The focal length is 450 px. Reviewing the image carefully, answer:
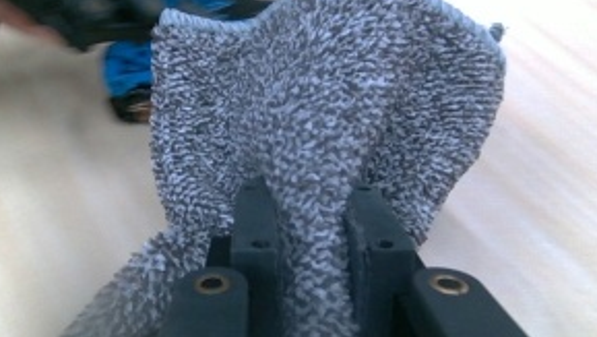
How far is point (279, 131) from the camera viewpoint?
9.3 cm

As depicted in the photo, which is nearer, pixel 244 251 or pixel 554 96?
pixel 244 251

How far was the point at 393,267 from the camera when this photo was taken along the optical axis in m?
0.073

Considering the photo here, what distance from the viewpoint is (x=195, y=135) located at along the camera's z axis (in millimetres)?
104

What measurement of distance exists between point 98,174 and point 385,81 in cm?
15.6

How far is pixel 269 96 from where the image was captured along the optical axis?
9.8 cm

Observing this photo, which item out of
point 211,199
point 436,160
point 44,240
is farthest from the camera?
point 44,240

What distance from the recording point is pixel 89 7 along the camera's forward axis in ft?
0.467

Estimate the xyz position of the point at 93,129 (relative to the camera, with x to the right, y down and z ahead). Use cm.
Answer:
(-10.1, -1.9, 21.6)

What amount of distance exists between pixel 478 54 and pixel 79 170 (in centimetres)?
17.6

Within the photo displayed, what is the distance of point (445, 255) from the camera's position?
181mm

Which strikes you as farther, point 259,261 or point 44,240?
point 44,240

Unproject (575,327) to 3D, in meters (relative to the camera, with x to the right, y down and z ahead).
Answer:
(0.100, 0.058, 0.167)

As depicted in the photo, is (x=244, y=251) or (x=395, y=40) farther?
(x=395, y=40)

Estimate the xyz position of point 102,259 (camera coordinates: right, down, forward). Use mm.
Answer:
(-83, 38, 183)

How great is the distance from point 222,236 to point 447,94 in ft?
0.207

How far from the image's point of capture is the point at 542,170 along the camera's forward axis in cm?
19.9

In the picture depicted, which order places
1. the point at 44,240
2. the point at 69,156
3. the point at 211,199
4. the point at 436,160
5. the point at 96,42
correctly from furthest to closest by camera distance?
1. the point at 69,156
2. the point at 44,240
3. the point at 96,42
4. the point at 436,160
5. the point at 211,199

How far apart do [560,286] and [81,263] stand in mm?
191

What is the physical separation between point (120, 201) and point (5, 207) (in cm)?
5.5

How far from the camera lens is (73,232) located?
0.620 ft

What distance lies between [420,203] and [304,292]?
51 mm

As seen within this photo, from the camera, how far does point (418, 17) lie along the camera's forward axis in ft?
0.329
